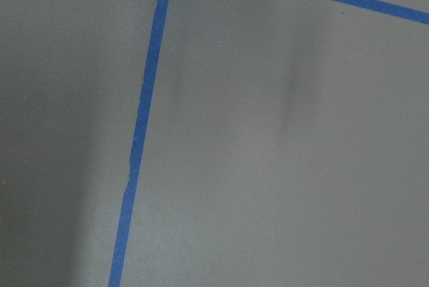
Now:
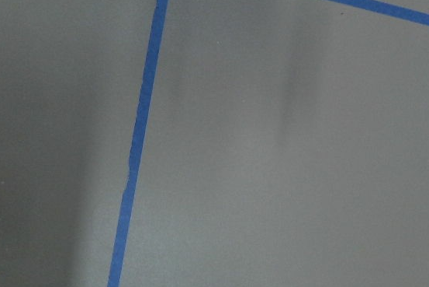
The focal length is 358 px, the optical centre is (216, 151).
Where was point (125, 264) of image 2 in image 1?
[126, 264]
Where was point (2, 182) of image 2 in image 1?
[3, 182]
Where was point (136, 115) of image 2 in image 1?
[137, 115]
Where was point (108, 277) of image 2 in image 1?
[109, 276]
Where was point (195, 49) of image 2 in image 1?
[195, 49]
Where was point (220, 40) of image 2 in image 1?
[221, 39]
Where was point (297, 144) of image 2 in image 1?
[298, 143]
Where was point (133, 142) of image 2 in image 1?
[133, 142]
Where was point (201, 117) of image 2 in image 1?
[202, 117]
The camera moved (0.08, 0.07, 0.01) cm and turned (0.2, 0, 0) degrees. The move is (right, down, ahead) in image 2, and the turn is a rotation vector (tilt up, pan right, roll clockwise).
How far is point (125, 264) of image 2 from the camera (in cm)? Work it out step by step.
Match in image 1: (126, 264)
Lens distortion: small
Without the rotation = (126, 264) rotated by (-0.2, 0, 0) degrees = (126, 265)
Disparity in x = 126 − 125 = 1 px, too small to triangulate
Estimated depth ≈ 32.3 cm
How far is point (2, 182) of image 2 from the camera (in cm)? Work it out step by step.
Match in image 1: (3, 182)
Lens distortion: small
Without the rotation = (3, 182) rotated by (-0.2, 0, 0) degrees = (3, 183)
Disparity in x = 3 − 2 = 1 px, too small to triangulate
Estimated depth ≈ 30.1 cm
